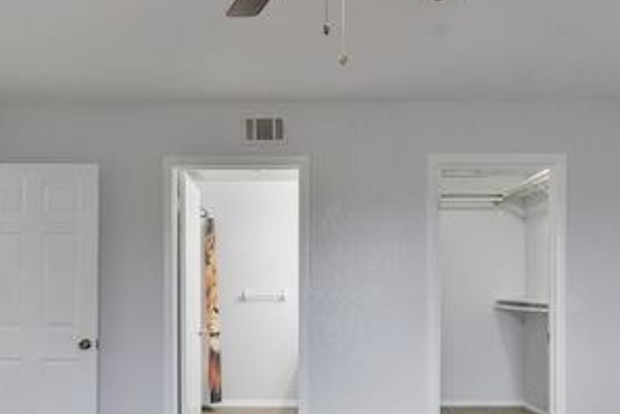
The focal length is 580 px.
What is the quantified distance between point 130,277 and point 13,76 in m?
1.35

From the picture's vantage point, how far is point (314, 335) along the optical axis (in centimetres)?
372

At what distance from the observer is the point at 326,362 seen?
3686mm

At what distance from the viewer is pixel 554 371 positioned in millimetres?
3728

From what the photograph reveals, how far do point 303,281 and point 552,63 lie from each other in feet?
6.29

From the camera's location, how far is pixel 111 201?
3.85m

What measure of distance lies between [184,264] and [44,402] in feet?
4.13

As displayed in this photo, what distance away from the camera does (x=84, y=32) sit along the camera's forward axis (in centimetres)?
296

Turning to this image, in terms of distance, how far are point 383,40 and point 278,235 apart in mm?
3545

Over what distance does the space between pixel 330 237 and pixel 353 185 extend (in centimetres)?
38

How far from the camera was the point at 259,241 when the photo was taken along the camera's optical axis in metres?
6.34

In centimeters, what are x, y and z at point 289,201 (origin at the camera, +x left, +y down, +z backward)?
(23, -2, -640)

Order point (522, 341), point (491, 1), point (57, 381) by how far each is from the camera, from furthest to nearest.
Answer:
point (522, 341), point (57, 381), point (491, 1)

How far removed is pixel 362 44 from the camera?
3100 millimetres

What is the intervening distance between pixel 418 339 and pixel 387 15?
1985 millimetres

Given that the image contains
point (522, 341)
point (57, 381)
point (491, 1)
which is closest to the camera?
point (491, 1)

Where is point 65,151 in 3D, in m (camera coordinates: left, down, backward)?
(1.63, -0.34, -3.92)

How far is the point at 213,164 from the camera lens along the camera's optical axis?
391 centimetres

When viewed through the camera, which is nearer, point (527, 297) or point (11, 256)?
point (11, 256)

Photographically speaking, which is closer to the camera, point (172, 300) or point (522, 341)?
point (172, 300)

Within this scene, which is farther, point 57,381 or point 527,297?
point 527,297

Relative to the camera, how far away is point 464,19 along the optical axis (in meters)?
2.86

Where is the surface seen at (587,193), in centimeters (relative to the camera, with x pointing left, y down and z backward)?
(-182, -7, -386)
